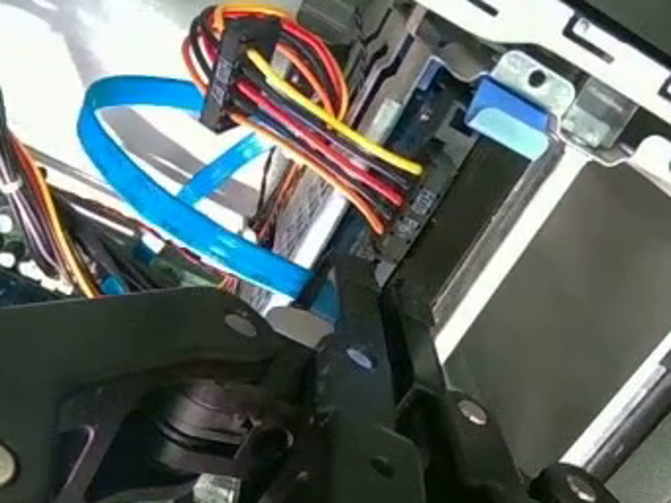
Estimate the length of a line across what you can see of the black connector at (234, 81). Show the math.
Actual size ≈ 2.5 cm
Endpoints: (218, 132), (256, 18)
Apparent size = sqrt((256 - 218)^2 + (132 - 18)^2) = 120 px
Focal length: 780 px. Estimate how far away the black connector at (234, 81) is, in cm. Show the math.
Depth = focal length * actual size / apparent size = 780 * 2.5 / 120 = 16.2 cm
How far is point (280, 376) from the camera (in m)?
0.114
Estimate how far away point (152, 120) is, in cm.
31.4
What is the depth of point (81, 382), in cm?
8.6
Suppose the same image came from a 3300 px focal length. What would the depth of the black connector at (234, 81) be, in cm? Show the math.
Depth = focal length * actual size / apparent size = 3300 * 2.5 / 120 = 68.8 cm
